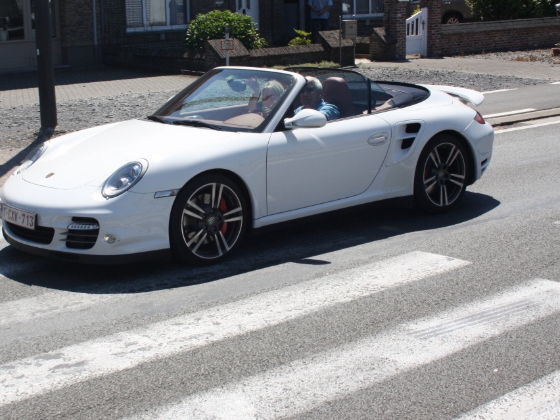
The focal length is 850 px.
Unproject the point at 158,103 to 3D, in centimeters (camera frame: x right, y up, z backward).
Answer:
(-222, 196, -1552)

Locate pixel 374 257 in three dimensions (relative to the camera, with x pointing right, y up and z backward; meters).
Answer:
(0.72, -0.36, -6.52)

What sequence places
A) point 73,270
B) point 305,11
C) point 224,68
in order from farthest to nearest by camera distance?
1. point 305,11
2. point 224,68
3. point 73,270

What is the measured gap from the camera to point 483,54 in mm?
25008

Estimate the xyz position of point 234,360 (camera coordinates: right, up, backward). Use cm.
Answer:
(-24, -81, -461)

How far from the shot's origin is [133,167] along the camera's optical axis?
19.6 ft

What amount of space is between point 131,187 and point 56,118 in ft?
22.7

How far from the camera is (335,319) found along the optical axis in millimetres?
5241

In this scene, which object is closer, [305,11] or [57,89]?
[57,89]

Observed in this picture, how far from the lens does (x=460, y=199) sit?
791 centimetres

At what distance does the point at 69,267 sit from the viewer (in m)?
6.34

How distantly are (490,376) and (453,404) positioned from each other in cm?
40

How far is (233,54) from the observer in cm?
1949

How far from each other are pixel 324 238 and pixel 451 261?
1.13 meters

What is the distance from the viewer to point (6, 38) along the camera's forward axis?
72.0 ft

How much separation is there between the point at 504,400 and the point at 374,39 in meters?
20.7

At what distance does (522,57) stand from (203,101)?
1854 centimetres

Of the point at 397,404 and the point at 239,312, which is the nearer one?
the point at 397,404

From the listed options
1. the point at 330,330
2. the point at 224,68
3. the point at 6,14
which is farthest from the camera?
the point at 6,14

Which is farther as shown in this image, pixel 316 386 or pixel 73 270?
pixel 73 270

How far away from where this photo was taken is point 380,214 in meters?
7.89

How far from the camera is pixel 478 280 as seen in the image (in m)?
5.95

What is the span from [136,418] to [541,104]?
1283 cm
